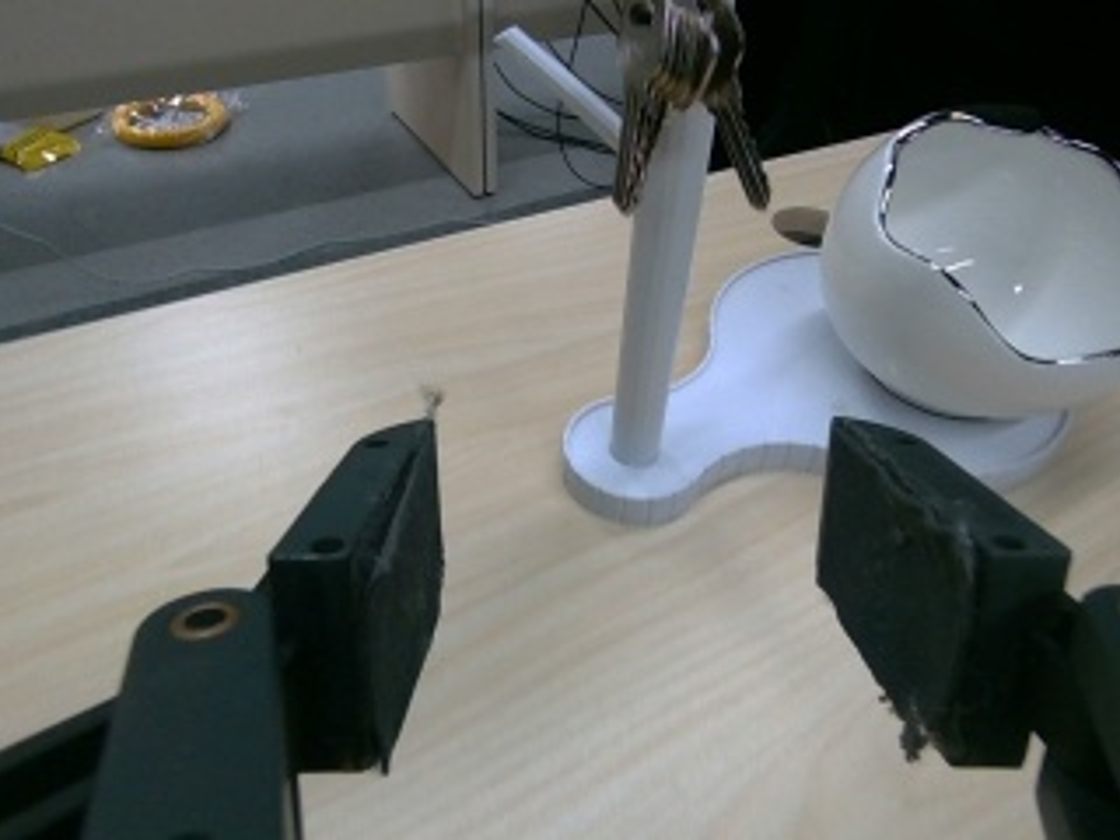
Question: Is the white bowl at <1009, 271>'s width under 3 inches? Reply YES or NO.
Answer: NO.

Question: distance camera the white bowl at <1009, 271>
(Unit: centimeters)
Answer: 34.6

